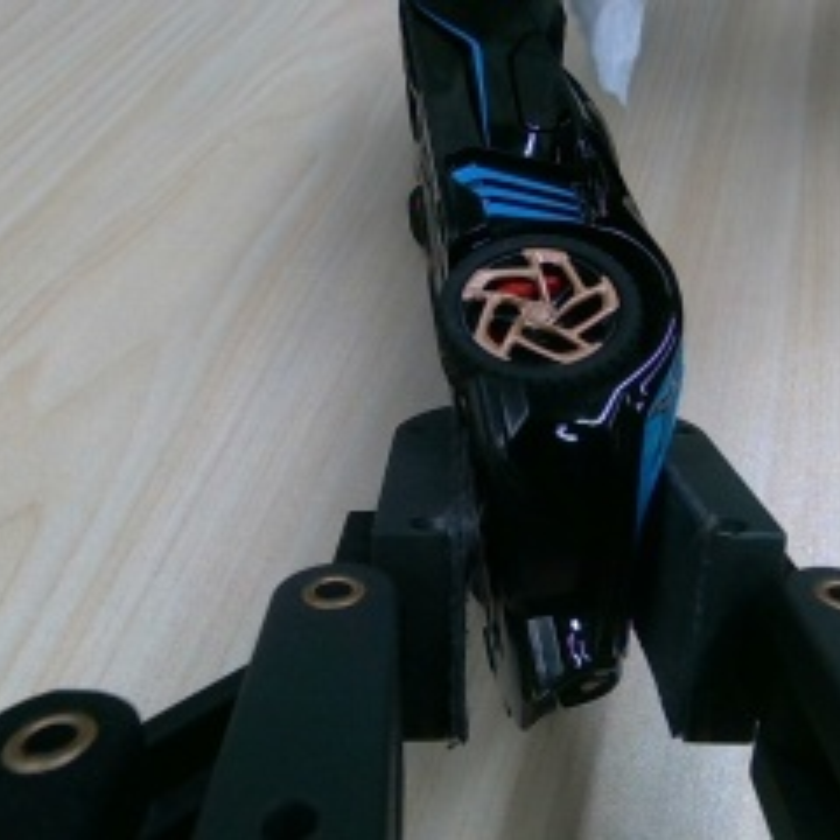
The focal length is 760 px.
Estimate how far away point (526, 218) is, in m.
0.09
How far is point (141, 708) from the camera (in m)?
0.12
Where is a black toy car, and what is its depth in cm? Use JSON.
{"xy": [554, 302], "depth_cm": 7.0}
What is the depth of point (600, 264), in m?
0.07
